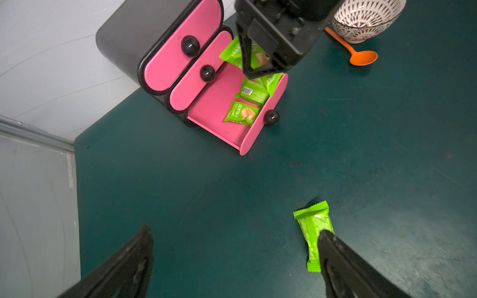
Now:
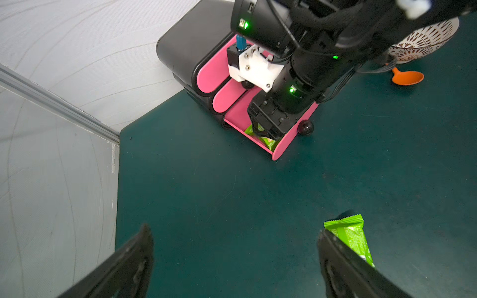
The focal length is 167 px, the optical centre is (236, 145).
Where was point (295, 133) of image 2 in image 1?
[261, 125]
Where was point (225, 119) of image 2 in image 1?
[189, 117]
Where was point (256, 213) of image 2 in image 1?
[228, 212]
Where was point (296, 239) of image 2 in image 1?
[268, 233]
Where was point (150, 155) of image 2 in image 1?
[111, 163]
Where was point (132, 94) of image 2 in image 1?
[81, 97]
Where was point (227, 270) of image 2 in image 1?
[203, 274]
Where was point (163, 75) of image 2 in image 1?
[115, 72]
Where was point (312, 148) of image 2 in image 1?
[279, 138]
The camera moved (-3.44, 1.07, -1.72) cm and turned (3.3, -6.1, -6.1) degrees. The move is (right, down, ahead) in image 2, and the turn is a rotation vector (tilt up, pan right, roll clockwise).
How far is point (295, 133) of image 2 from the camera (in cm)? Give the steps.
In image 1: (261, 125)
Lens distortion: small
Without the rotation = (261, 125) rotated by (-3.3, 6.1, 6.1) degrees = (281, 138)
Parallax in x = 281 - 295 = -14 px
Pixels from centre = 281 - 236 = 45 px
Depth = (focal length * move right - pixels from centre * move ahead) / parallax = (167 * (-3.44) - 45 * (-1.72)) / (-14) = (-574.48 - (-77.4)) / (-14) = -497.08 / (-14) = 35.5 cm
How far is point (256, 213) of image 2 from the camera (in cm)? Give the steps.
In image 1: (228, 212)
Lens distortion: small
Without the rotation = (228, 212) rotated by (-3.3, 6.1, 6.1) degrees = (238, 223)
Parallax in x = 238 - 256 = -18 px
Pixels from centre = 238 - 236 = 2 px
Depth = (focal length * move right - pixels from centre * move ahead) / parallax = (167 * (-3.44) - 2 * (-1.72)) / (-18) = (-574.48 - (-3.44)) / (-18) = -571.04 / (-18) = 31.7 cm
